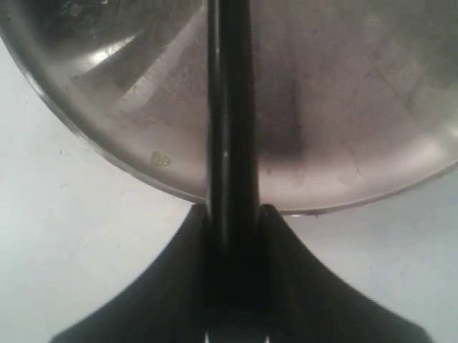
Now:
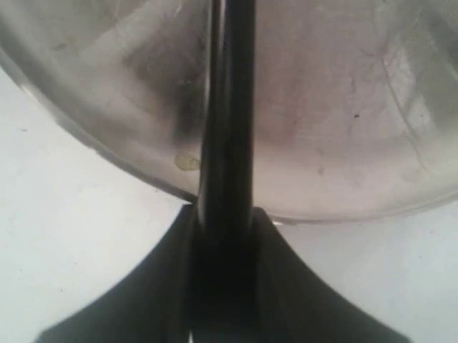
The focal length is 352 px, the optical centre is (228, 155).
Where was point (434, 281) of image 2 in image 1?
[408, 312]
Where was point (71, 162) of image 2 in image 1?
[119, 179]
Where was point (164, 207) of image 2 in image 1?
[179, 218]
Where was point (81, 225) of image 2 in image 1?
[123, 224]
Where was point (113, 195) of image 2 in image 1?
[145, 205]
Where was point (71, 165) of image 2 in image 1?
[118, 181]
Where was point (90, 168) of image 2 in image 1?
[131, 185]
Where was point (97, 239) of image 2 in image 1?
[132, 235]
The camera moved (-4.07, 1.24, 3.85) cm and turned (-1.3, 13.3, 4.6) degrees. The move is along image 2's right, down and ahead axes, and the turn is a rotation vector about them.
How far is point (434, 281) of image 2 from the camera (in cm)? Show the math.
Match in image 1: (408, 312)
Lens distortion: small
With the camera's turn undone = (408, 312) rotated by (1.3, -13.3, -4.6) degrees = (324, 279)
Disparity in x = 324 − 434 = -110 px
Pixels from centre = 324 − 228 = 96 px
Depth = (focal length × move right − pixels from centre × move ahead) / disparity = (352 × (-4.07) − 96 × 3.85) / (-110) = (-1432.64 − 369.6) / (-110) = -1802.24 / (-110) = 16.4 cm
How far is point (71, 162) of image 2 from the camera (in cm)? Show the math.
Match in image 1: (119, 179)
Lens distortion: small
With the camera's turn undone = (119, 179) rotated by (1.3, -13.3, -4.6) degrees = (23, 186)
Disparity in x = 23 − 71 = -48 px
Pixels from centre = 23 − 228 = -205 px
Depth = (focal length × move right − pixels from centre × move ahead) / disparity = (352 × (-4.07) − (-205) × 3.85) / (-48) = (-1432.64 − (-789.25)) / (-48) = -643.39 / (-48) = 13.4 cm
